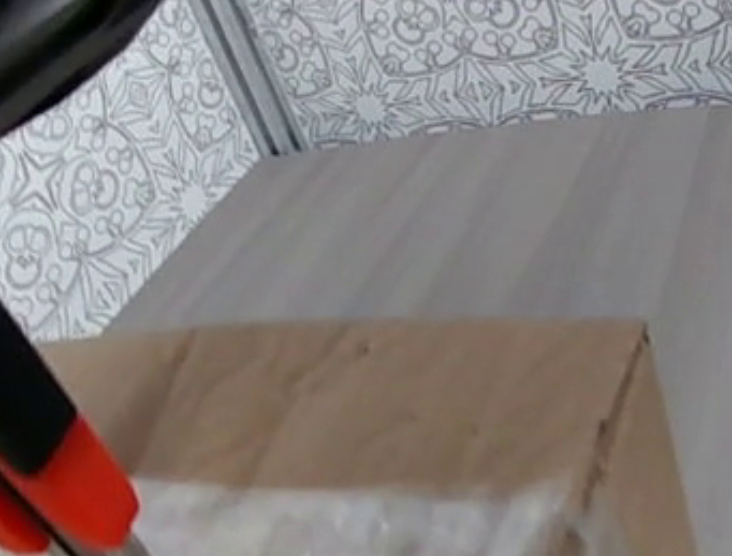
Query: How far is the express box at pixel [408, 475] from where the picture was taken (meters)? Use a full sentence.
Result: The estimated depth of the express box at pixel [408, 475] from the camera is 0.150 m.
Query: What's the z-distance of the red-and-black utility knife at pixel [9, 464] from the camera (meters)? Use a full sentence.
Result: The red-and-black utility knife at pixel [9, 464] is at a depth of 0.118 m.
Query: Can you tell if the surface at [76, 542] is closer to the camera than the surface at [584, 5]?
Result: Yes.
